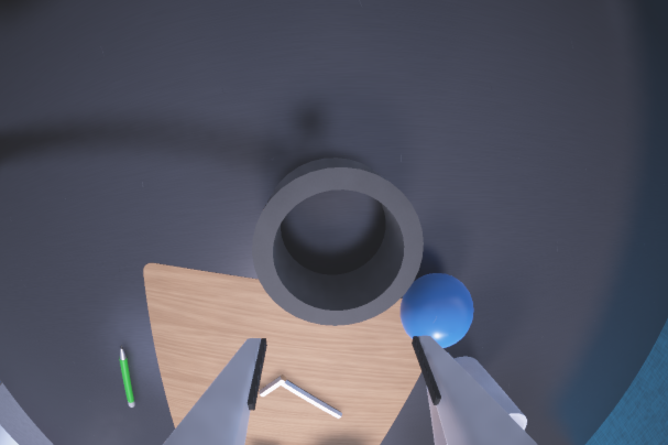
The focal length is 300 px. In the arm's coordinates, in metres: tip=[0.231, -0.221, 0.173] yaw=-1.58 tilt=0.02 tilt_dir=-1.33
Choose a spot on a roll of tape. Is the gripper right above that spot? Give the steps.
Roll of tape: pixel (354, 285)
Where the gripper would land: (328, 248)
Error right in the image ≈ 0.017 m
Error up in the image ≈ -0.019 m
Image right, in the arm's axes = (cos(yaw), sin(yaw)) = (cos(-1.58), sin(-1.58)) = (-0.009, -1.000)
Image up, in the arm's axes = (-sin(yaw), cos(yaw)) = (1.000, -0.009)
Move = error right · image right + error up · image up = 0.017 · (-0.009, -1.000) + (-0.019) · (1.000, -0.009) = (-0.019, -0.017) m
New position = tip + move = (0.231, -0.221) + (-0.019, -0.017) = (0.212, -0.238) m
Distance to move = √((-0.019)² + (-0.017)²) = 0.025 m
Lined up (within 0.02 m)? 0.025 ≥ 0.02, so no
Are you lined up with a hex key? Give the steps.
Hex key: pixel (299, 392)
Where the gripper would land: (328, 248)
Error right in the image ≈ -0.026 m
Error up in the image ≈ -0.148 m
Image right, in the arm's axes = (cos(yaw), sin(yaw)) = (cos(-1.58), sin(-1.58)) = (-0.009, -1.000)
Image up, in the arm's axes = (-sin(yaw), cos(yaw)) = (1.000, -0.009)
Move = error right · image right + error up · image up = -0.026 · (-0.009, -1.000) + (-0.148) · (1.000, -0.009) = (-0.148, 0.027) m
New position = tip + move = (0.231, -0.221) + (-0.148, 0.027) = (0.083, -0.194) m
Distance to move = √((-0.148)² + 0.027²) = 0.150 m
Lined up (within 0.02 m)? 0.150 ≥ 0.02, so no
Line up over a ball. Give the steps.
Ball: pixel (437, 308)
Where the gripper would land: (328, 248)
Error right in the image ≈ 0.070 m
Error up in the image ≈ -0.021 m
Image right, in the arm's axes = (cos(yaw), sin(yaw)) = (cos(-1.58), sin(-1.58)) = (-0.009, -1.000)
Image up, in the arm's axes = (-sin(yaw), cos(yaw)) = (1.000, -0.009)
Move = error right · image right + error up · image up = 0.070 · (-0.009, -1.000) + (-0.021) · (1.000, -0.009) = (-0.022, -0.070) m
New position = tip + move = (0.231, -0.221) + (-0.022, -0.070) = (0.209, -0.291) m
Distance to move = √((-0.022)² + (-0.070)²) = 0.073 m
Lined up before the move (within 0.02 m)? 0.073 ≥ 0.02, so no
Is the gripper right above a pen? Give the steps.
Pen: pixel (127, 378)
Where the gripper would land: (328, 248)
Error right in the image ≈ -0.221 m
Error up in the image ≈ -0.148 m
Image right, in the arm's axes = (cos(yaw), sin(yaw)) = (cos(-1.58), sin(-1.58)) = (-0.009, -1.000)
Image up, in the arm's axes = (-sin(yaw), cos(yaw)) = (1.000, -0.009)
Move = error right · image right + error up · image up = -0.221 · (-0.009, -1.000) + (-0.148) · (1.000, -0.009) = (-0.146, 0.222) m
New position = tip + move = (0.231, -0.221) + (-0.146, 0.222) = (0.085, 0.001) m
Distance to move = √((-0.146)² + 0.222²) = 0.266 m
Lined up (within 0.02 m)? 0.266 ≥ 0.02, so no
